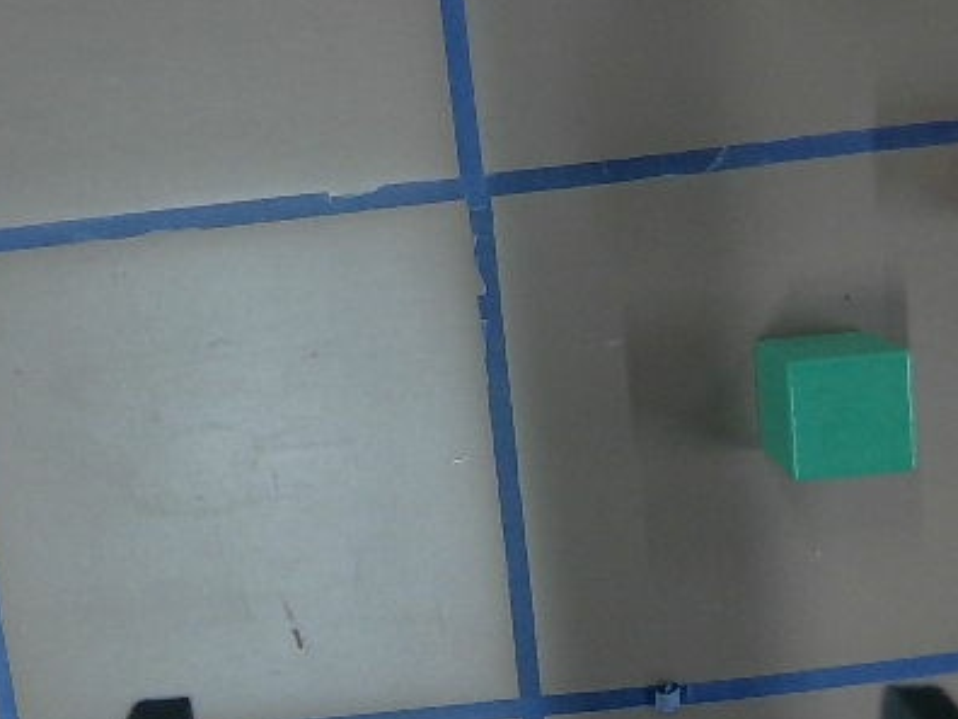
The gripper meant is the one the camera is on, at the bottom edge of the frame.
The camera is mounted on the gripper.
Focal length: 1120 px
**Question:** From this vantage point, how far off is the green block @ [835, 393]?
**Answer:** Its depth is about 0.440m.

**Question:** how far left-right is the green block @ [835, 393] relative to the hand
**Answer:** About 0.142m right, I think.

